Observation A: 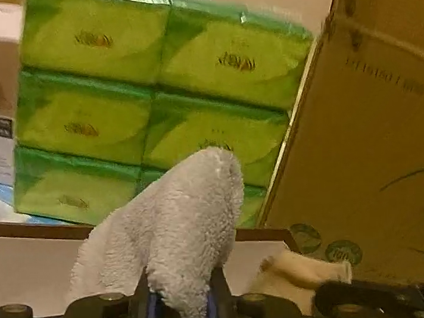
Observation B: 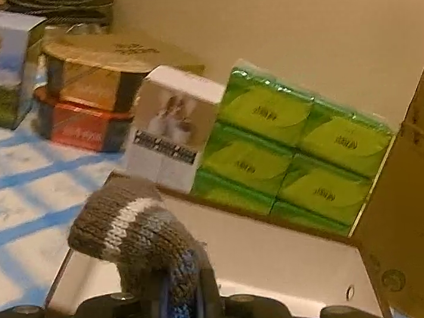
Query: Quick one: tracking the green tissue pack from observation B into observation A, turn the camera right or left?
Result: left
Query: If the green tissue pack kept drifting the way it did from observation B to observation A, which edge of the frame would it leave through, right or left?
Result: left
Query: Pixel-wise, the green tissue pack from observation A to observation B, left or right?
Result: right
